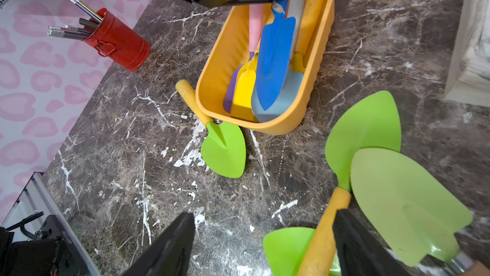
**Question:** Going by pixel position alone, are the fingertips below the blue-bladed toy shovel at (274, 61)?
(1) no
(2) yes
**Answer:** (2)

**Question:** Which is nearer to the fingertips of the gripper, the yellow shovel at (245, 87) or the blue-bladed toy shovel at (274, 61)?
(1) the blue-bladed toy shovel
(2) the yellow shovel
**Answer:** (1)

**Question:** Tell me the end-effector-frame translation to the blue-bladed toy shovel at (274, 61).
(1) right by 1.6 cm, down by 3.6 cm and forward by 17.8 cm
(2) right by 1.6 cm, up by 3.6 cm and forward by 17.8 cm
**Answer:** (2)

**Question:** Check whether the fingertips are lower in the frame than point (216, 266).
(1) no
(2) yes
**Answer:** (1)

